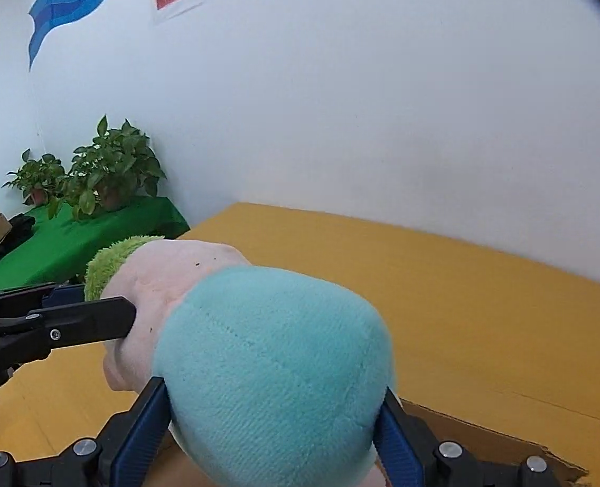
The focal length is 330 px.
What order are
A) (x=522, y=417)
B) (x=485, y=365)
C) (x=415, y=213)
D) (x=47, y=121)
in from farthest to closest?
1. (x=47, y=121)
2. (x=415, y=213)
3. (x=485, y=365)
4. (x=522, y=417)

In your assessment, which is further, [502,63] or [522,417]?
[502,63]

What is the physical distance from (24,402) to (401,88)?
92.4 cm

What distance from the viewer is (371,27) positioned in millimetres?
582

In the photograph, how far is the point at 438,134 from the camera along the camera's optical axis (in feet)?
2.069

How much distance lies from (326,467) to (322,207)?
804 mm

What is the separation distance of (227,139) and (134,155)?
0.359 m

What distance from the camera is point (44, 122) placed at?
1.532 m

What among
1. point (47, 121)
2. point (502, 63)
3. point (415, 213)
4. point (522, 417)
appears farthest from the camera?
point (47, 121)

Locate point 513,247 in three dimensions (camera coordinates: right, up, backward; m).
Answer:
(0.494, 0.009, -0.635)

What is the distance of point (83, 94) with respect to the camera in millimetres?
1179

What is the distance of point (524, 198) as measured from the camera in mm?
581

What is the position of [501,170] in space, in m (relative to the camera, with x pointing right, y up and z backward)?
(0.431, 0.171, -0.588)

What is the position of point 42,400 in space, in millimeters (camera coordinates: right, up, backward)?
(-393, -227, -335)

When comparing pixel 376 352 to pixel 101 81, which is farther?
pixel 101 81

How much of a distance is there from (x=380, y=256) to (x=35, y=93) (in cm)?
229.6

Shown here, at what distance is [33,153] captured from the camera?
1.613m

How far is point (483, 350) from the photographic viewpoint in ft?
1.260

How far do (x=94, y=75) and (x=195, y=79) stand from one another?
2.193ft

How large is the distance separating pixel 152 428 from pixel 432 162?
28.28 inches

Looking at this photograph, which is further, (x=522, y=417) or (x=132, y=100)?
(x=132, y=100)

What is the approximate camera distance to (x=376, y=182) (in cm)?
76.0

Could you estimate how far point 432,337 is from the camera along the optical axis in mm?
418
